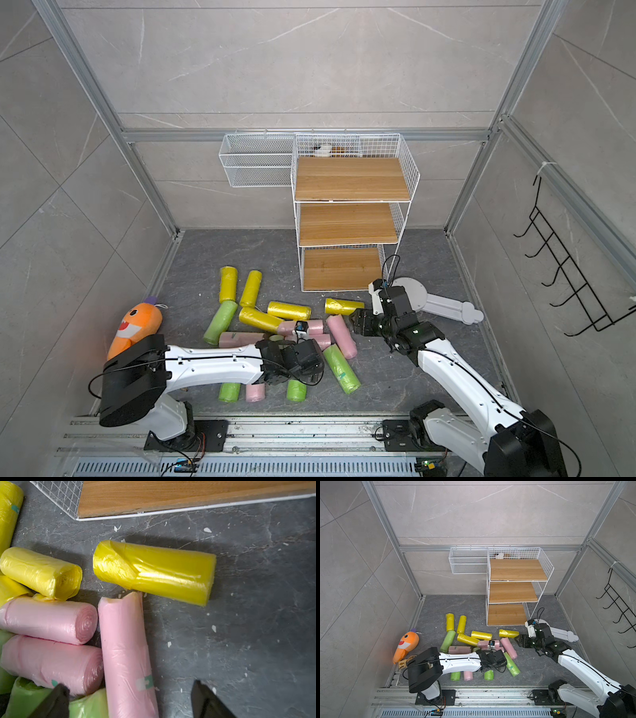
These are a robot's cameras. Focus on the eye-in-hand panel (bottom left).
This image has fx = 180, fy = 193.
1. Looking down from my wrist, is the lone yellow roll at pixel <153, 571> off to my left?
no
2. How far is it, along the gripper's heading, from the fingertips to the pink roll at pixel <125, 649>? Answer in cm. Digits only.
8
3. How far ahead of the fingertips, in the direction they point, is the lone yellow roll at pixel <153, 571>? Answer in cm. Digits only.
11
